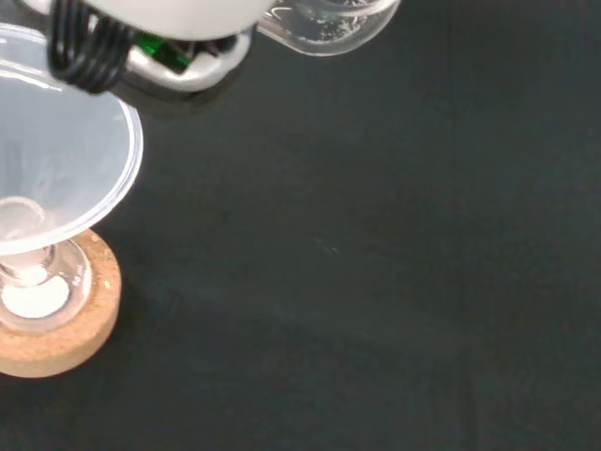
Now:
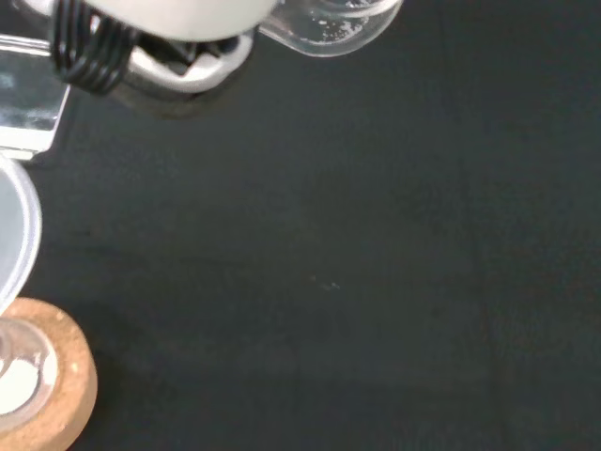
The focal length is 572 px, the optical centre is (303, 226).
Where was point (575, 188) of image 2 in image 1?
[549, 196]
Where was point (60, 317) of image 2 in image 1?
[95, 239]
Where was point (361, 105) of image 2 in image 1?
[372, 93]
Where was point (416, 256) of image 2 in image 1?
[408, 234]
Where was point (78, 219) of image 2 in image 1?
hidden
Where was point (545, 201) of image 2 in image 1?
[523, 203]
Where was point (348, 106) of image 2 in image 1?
[361, 92]
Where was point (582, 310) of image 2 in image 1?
[544, 300]
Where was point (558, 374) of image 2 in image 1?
[519, 351]
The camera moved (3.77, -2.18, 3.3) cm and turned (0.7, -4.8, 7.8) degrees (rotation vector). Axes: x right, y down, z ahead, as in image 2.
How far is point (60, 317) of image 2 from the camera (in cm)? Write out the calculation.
Same point in image 1: (95, 239)
Lens distortion: small
Without the rotation = (95, 239) rotated by (-0.7, 4.8, -7.8) degrees = (152, 270)
Shift in x = 152 - 60 = 92 px
Pixels from centre = 152 - 303 = -151 px
Depth = (focal length × move right - pixels from centre × move ahead) / shift = (572 × 3.77 - (-151) × 3.3) / 92 = (2156.44 - (-498.3)) / 92 = 2654.74 / 92 = 28.9 cm
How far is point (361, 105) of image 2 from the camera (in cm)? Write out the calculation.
Same point in image 1: (372, 93)
Lens distortion: small
Without the rotation = (372, 93) rotated by (-0.7, 4.8, -7.8) degrees = (402, 87)
Shift in x = 402 - 361 = 41 px
Pixels from centre = 402 - 303 = 99 px
Depth = (focal length × move right - pixels from centre × move ahead) / shift = (572 × 3.77 - 99 × 3.3) / 41 = (2156.44 - 326.7) / 41 = 1829.74 / 41 = 44.6 cm
